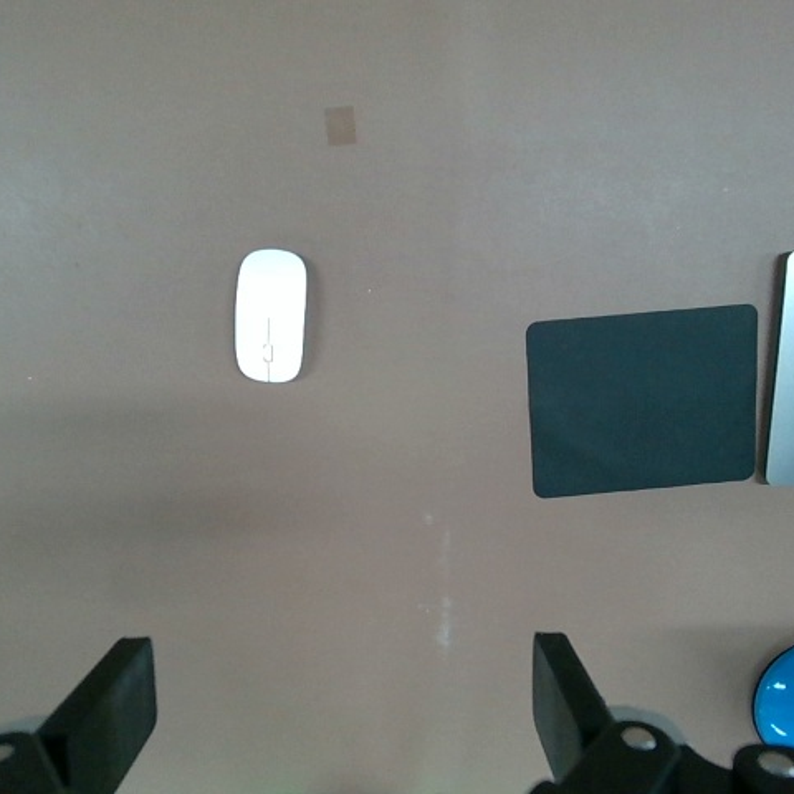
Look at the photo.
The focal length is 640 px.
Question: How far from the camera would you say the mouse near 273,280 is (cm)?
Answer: 53.7 cm

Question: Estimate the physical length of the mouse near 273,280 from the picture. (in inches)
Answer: 4.4 in

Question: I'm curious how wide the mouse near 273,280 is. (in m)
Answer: 0.060 m

